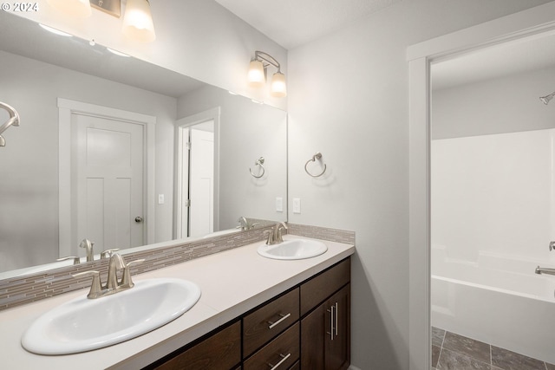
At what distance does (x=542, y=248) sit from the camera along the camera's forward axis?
2406mm

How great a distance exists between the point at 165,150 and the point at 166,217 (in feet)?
1.19

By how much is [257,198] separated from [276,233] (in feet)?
0.99

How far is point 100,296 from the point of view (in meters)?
0.93

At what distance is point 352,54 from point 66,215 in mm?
1853

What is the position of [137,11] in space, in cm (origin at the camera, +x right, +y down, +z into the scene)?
(-60, -74, 107)

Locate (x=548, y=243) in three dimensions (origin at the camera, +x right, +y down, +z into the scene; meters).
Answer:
(2.58, 0.56, 2.37)

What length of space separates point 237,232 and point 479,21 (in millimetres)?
1808

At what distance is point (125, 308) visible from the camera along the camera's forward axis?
951 millimetres

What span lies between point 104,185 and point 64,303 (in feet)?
1.60

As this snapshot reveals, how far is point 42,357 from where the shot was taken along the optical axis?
0.62m

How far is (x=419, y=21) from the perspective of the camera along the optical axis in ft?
4.76

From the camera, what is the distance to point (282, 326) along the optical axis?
1.11m

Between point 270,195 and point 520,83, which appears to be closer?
point 270,195

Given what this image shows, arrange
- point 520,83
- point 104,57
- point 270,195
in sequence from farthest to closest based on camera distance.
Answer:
point 520,83, point 270,195, point 104,57

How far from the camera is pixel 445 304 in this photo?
87.4 inches

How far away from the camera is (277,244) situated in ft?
5.68

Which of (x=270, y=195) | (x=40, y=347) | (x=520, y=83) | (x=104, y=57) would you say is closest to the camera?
(x=40, y=347)

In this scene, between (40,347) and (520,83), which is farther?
(520,83)

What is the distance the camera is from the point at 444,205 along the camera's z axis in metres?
2.97

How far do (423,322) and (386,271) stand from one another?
318 millimetres

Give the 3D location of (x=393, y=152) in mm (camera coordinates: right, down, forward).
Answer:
(718, -199, 1547)

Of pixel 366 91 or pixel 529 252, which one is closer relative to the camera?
pixel 366 91
